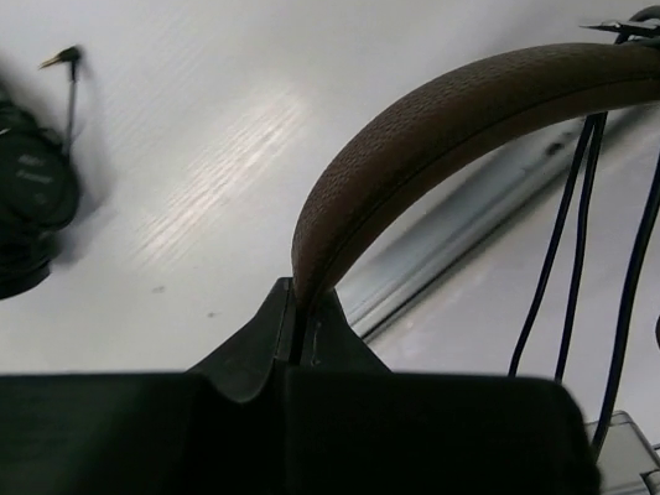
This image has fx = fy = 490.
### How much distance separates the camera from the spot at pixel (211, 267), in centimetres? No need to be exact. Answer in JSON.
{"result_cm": 33}

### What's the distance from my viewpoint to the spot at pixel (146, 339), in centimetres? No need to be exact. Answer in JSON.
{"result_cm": 35}

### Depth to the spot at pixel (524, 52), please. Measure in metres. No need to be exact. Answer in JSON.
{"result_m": 0.10}

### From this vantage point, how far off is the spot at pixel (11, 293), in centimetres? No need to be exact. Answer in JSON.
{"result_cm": 29}

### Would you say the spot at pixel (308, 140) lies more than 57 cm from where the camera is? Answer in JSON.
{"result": false}

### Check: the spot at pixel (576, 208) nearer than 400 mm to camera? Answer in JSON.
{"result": true}

